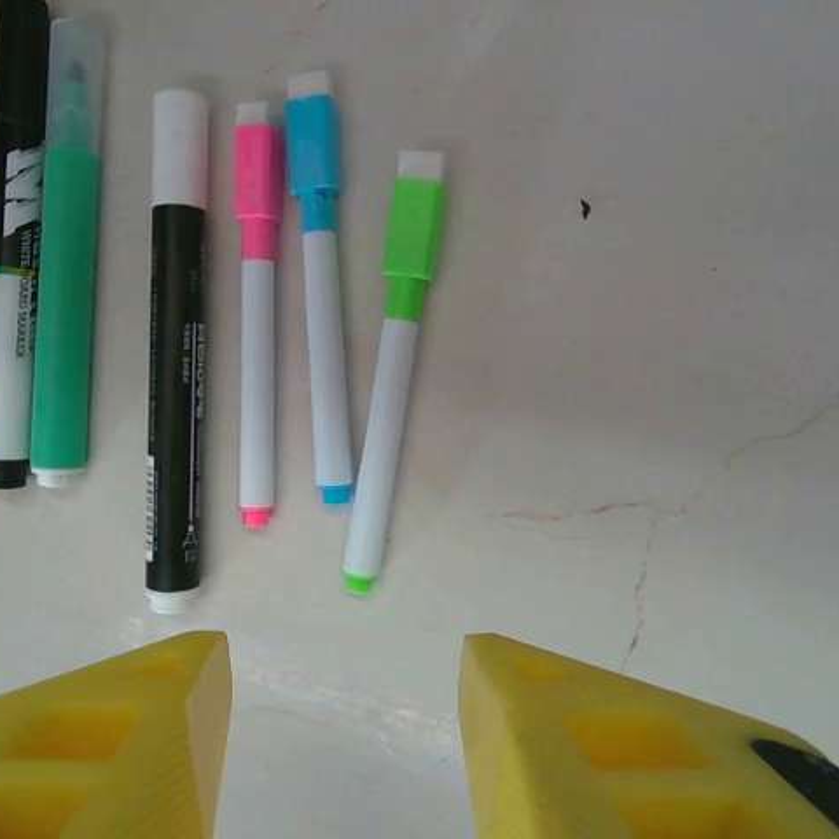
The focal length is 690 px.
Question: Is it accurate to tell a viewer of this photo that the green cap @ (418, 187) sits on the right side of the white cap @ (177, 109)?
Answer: yes

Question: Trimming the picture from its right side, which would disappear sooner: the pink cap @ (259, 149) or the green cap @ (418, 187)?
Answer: the green cap

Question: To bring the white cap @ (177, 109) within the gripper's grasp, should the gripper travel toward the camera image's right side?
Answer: no

